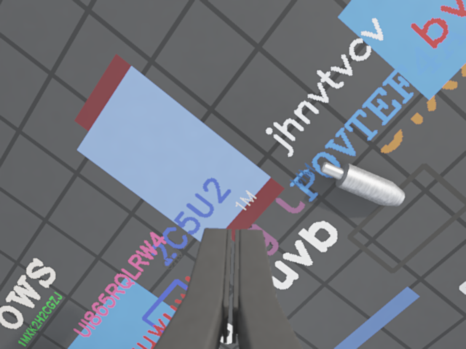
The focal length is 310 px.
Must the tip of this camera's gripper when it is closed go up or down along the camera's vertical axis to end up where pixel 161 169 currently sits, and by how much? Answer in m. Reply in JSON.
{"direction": "up", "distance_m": 0.024}

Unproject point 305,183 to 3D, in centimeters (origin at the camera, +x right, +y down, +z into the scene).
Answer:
(3.8, 0.5, 16.2)

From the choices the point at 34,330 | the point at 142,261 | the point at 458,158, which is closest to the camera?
the point at 458,158

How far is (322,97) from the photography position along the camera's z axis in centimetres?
15.0

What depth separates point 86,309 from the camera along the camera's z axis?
195 millimetres

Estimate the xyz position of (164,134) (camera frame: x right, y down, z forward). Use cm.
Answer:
(-3.5, -2.0, 16.1)

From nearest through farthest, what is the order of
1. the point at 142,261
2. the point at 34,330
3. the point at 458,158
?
1. the point at 458,158
2. the point at 142,261
3. the point at 34,330

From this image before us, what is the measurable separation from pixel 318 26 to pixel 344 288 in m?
0.139

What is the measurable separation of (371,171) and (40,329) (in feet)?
0.730

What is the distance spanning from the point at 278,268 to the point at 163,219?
0.070m

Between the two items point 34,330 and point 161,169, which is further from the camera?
point 34,330

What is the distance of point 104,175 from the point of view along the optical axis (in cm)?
16.9

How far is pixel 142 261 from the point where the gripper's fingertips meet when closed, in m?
0.110

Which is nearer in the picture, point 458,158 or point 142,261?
point 458,158

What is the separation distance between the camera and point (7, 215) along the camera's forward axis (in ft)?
0.592

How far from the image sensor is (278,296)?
0.182m

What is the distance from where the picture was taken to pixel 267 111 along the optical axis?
0.504 ft

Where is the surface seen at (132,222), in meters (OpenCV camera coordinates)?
(-0.056, 0.027, 0.176)

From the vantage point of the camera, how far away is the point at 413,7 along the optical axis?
137 mm

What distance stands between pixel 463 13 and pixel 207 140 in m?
0.127

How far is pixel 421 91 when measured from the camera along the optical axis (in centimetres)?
14.6

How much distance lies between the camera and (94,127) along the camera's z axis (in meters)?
0.162

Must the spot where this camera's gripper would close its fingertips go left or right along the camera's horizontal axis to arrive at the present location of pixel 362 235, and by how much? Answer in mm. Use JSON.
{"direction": "right", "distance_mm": 69}

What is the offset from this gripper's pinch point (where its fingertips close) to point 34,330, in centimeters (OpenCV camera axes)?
(-12.8, 8.0, 11.2)

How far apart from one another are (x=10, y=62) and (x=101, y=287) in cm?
13.2

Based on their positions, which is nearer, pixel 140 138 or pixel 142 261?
pixel 140 138

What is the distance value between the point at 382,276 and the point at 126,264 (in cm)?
14.6
